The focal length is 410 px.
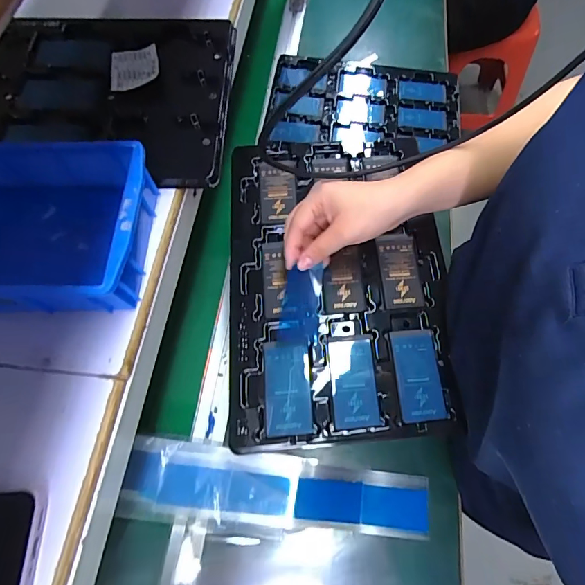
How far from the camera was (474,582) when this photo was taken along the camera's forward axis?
116.2 cm

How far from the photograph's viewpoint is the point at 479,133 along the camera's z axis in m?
0.329

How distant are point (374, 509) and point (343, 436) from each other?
0.602 feet

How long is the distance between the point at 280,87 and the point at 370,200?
42.1 centimetres

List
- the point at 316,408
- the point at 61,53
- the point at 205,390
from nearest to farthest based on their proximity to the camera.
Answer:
the point at 316,408 < the point at 61,53 < the point at 205,390

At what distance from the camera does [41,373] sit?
345mm

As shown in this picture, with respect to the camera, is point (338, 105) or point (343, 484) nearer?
point (343, 484)

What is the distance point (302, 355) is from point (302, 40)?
70.7 cm

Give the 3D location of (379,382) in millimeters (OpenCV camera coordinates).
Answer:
(85, 83, 390)

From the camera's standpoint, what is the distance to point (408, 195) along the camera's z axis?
353 mm

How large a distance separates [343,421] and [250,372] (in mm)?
95

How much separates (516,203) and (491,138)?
11.9cm

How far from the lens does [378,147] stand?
470 mm

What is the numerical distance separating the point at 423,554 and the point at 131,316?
412 mm

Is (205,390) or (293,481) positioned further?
(205,390)

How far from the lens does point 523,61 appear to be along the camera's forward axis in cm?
109.3

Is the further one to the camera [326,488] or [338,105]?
[338,105]

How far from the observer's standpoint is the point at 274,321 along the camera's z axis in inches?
16.14

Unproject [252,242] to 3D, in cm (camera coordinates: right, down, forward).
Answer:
(-3.9, -5.5, 43.5)

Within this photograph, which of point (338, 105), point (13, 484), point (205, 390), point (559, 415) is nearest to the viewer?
point (559, 415)

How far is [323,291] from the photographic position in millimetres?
417

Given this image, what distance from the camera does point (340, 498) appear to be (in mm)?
502

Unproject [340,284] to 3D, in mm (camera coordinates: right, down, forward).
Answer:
(52, -10, 419)
